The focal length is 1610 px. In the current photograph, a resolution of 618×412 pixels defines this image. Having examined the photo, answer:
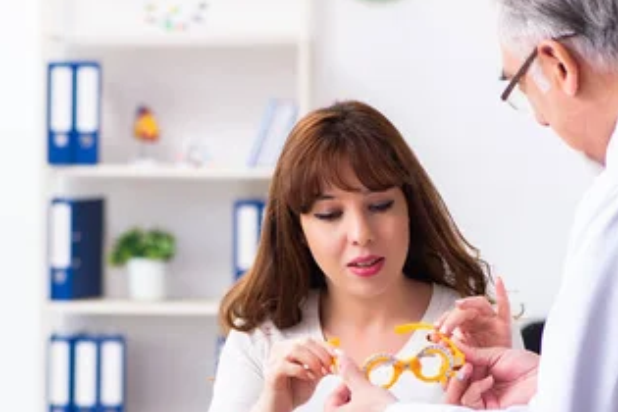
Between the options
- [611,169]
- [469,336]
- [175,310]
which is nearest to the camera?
[611,169]

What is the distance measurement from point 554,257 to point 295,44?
3.34ft

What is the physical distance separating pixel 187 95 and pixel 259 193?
0.37m

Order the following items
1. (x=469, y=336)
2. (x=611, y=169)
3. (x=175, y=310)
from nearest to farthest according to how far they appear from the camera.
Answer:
(x=611, y=169) → (x=469, y=336) → (x=175, y=310)

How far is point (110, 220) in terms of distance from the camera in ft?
16.3

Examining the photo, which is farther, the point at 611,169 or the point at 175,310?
the point at 175,310

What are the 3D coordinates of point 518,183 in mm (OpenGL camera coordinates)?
(634, 68, -4861)

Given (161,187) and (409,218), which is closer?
(409,218)

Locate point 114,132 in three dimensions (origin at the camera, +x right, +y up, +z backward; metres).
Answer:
(-0.60, 0.23, -4.97)

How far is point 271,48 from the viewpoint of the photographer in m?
4.91

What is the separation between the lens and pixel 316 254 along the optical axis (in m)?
2.38

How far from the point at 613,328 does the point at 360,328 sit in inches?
36.4

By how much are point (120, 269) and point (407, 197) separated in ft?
8.63

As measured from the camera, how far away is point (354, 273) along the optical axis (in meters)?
2.35

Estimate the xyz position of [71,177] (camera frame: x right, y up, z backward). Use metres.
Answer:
(-0.74, 0.09, -4.98)

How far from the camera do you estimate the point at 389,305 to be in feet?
7.95

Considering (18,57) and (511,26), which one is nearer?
(511,26)

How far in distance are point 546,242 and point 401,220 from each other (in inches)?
100

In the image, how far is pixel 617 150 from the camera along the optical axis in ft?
5.25

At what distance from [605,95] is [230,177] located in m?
3.12

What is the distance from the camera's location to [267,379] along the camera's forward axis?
2.12 metres

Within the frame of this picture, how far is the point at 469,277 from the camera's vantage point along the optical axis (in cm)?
246

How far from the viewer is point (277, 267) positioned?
245 centimetres
